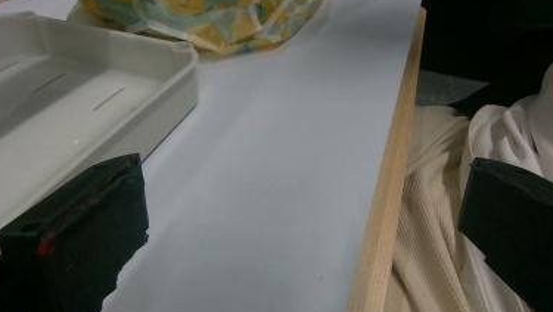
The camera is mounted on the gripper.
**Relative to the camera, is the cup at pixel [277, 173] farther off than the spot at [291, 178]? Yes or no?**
Can't see any cup

**Estimate the distance between the camera and the tray at pixel [106, 83]. A rough figure will do.**
0.27m

